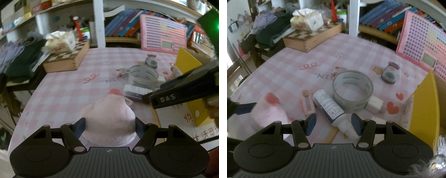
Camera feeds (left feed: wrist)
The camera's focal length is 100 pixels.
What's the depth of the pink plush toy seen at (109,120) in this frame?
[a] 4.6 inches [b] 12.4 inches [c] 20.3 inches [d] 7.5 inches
a

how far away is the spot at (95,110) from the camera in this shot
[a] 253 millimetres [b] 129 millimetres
b

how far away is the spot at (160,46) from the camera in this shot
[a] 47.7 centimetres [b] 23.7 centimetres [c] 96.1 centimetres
a

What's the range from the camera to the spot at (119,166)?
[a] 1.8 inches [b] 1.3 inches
a

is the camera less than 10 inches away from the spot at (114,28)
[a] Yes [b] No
b

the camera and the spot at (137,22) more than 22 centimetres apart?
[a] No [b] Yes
b

